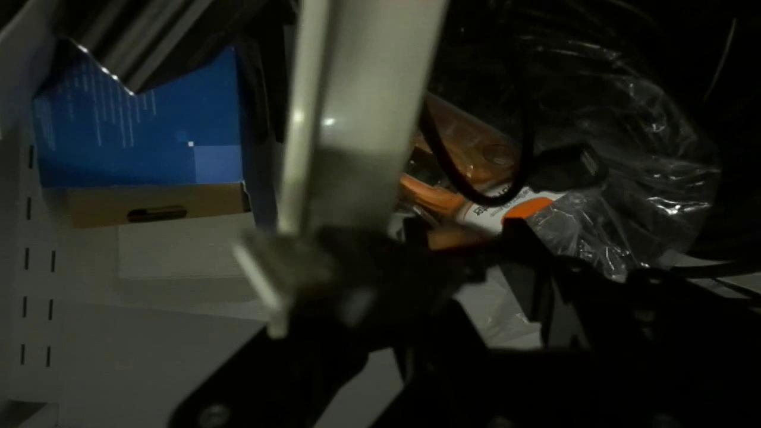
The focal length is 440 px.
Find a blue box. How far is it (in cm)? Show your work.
Position in the image: (142, 118)
Edge pixels: (36, 144), (240, 128)
Size in pixels = sqrt((240 - 36)^2 + (144 - 128)^2) = 205 px
True size ≈ 10.8 cm
Depth = focal length * true size / size in pixels = 440 * 10.8 / 205 = 23.2 cm
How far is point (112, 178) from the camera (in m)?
0.243
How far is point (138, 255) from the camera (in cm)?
31.9
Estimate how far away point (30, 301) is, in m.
0.327
